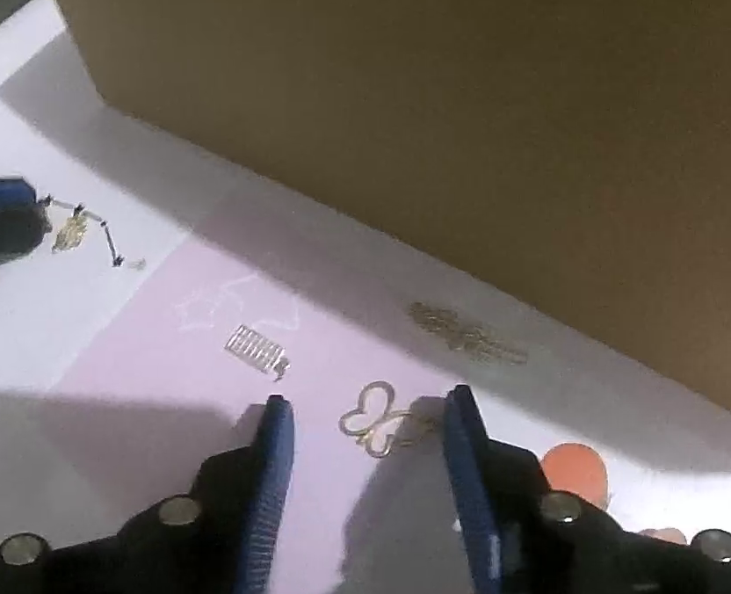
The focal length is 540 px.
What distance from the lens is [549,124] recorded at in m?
0.084

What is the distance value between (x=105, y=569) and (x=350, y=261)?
103 millimetres

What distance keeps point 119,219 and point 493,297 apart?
0.392ft

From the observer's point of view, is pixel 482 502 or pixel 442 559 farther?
pixel 442 559

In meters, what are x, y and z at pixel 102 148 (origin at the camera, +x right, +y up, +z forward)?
(-0.098, 0.054, 0.179)

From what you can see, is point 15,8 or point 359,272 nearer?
point 359,272

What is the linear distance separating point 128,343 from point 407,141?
0.094 meters

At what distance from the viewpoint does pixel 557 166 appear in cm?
9.1

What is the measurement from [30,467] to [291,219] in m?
0.106

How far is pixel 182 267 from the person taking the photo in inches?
6.00

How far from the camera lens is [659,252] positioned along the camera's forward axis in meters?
0.093

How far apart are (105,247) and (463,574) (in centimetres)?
13.9

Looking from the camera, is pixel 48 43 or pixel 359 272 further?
pixel 48 43

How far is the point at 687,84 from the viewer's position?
61 millimetres

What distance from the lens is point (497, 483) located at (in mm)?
87

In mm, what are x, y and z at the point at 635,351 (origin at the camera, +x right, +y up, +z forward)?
(69, -14, 126)

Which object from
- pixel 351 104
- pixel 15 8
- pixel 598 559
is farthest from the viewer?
pixel 15 8

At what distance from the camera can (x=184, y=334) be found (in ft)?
0.467

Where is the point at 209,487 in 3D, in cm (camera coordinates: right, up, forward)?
(-2.7, -3.3, 8.7)

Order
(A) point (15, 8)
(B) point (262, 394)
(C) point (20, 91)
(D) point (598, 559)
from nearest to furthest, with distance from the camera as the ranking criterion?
(D) point (598, 559) < (B) point (262, 394) < (C) point (20, 91) < (A) point (15, 8)

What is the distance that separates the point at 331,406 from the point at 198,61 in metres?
0.096

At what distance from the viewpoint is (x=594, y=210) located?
9.5 cm

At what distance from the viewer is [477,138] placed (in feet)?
0.320
